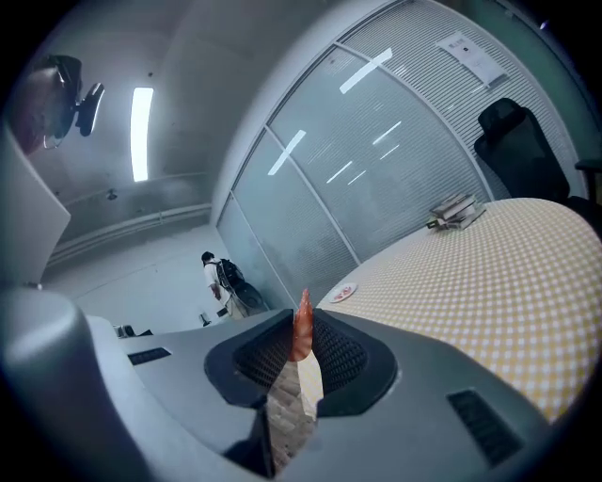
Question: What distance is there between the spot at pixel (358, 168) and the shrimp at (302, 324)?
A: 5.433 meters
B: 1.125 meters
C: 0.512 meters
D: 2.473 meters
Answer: B

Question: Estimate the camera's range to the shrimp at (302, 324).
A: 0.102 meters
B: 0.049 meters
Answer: A

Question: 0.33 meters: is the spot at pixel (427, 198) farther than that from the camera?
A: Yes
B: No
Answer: A

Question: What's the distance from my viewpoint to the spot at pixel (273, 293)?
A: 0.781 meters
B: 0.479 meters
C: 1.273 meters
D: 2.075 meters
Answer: D

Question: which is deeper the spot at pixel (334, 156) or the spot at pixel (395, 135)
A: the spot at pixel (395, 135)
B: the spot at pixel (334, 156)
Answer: B

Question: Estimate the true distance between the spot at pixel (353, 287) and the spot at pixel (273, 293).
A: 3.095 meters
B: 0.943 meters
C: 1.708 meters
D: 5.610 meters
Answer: C

